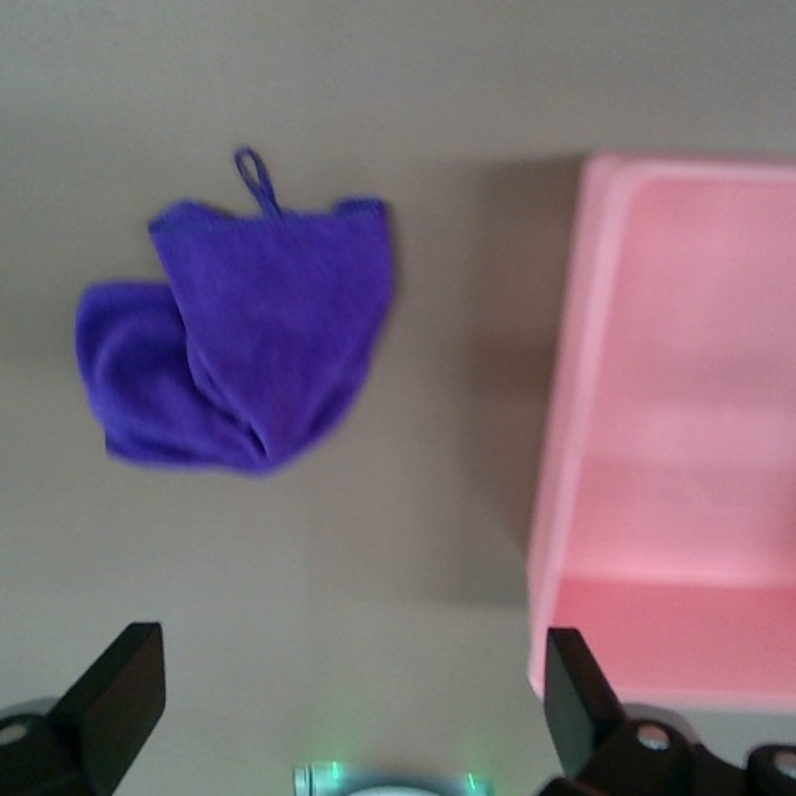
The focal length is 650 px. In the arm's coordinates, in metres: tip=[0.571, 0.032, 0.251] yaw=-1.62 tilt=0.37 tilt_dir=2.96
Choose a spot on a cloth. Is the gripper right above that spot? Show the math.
Cloth: at (241, 335)
Spot straight below the gripper: (402, 305)
Gap right in the picture ≈ -0.092 m
Gap up in the picture ≈ -0.010 m
Picture right, in the arm's axes = (cos(yaw), sin(yaw)) = (cos(-1.62), sin(-1.62)) = (-0.049, -0.999)
Picture up, in the arm's axes = (-sin(yaw), cos(yaw)) = (0.999, -0.049)
Move = gap right × picture right + gap up × picture up = -0.092 × (-0.049, -0.999) + (-0.010) × (0.999, -0.049) = (-0.005, 0.092) m
Goal = tip + move = (0.571, 0.032) + (-0.005, 0.092) = (0.566, 0.124) m
Distance to move = √((-0.005)² + 0.092²) = 0.092 m
Lined up (within 0.02 m)? 0.092 ≥ 0.02, so no
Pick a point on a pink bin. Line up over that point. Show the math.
Pink bin: at (734, 454)
Spot straight below the gripper: (402, 305)
Gap right in the picture ≈ 0.219 m
Gap up in the picture ≈ -0.099 m
Picture right, in the arm's axes = (cos(yaw), sin(yaw)) = (cos(-1.62), sin(-1.62)) = (-0.049, -0.999)
Picture up, in the arm's axes = (-sin(yaw), cos(yaw)) = (0.999, -0.049)
Move = gap right × picture right + gap up × picture up = 0.219 × (-0.049, -0.999) + (-0.099) × (0.999, -0.049) = (-0.110, -0.214) m
Goal = tip + move = (0.571, 0.032) + (-0.110, -0.214) = (0.461, -0.182) m
Distance to move = √((-0.110)² + (-0.214)²) = 0.241 m
Lined up before the move (within 0.02 m)? 0.241 ≥ 0.02, so no
